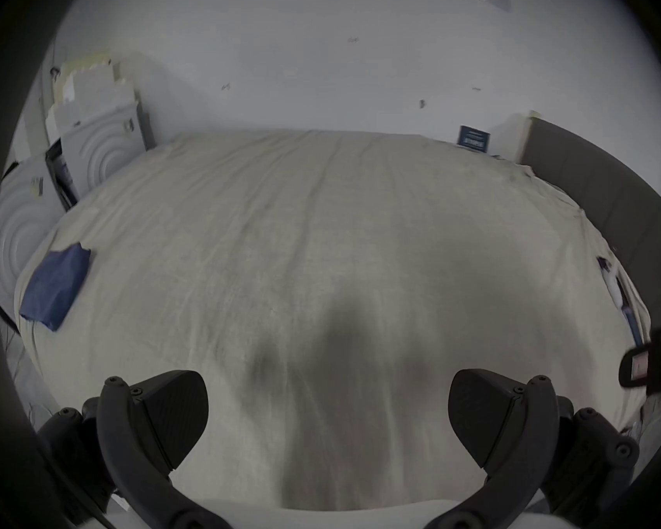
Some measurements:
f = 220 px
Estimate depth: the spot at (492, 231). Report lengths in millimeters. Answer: Roughly 336 millimeters from the viewpoint.
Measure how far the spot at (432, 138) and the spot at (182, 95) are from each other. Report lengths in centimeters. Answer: I'd say 138.4 centimeters.
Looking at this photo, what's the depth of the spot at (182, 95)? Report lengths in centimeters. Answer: That's 81.2 centimeters.
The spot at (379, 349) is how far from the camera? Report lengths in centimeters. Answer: About 19.5 centimeters.
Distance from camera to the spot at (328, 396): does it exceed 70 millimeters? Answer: yes
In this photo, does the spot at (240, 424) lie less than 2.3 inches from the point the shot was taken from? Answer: no
